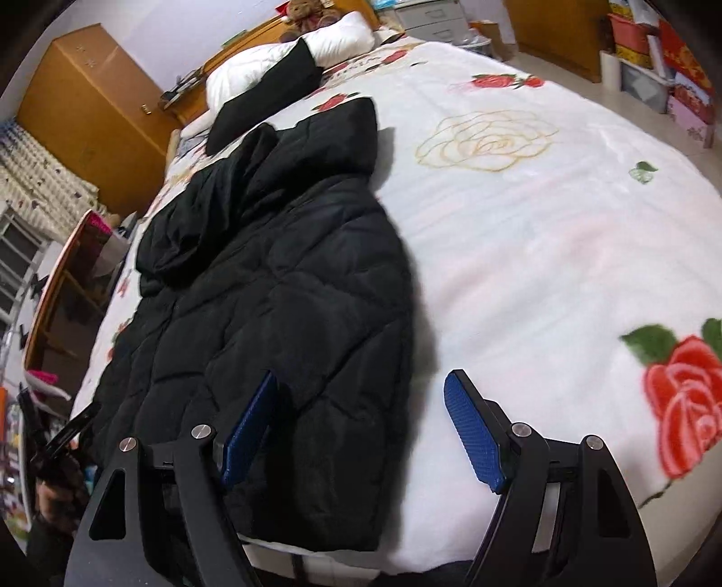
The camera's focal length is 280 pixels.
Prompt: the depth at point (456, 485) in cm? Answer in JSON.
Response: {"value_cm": 9.3}

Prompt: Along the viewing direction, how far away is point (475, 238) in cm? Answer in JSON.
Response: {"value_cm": 16.6}

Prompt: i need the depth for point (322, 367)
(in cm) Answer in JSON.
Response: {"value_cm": 11.7}

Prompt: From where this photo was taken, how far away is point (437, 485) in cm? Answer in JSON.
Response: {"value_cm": 9.6}

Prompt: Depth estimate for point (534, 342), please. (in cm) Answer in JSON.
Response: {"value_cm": 11.2}

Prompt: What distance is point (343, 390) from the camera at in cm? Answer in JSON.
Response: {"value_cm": 10.9}

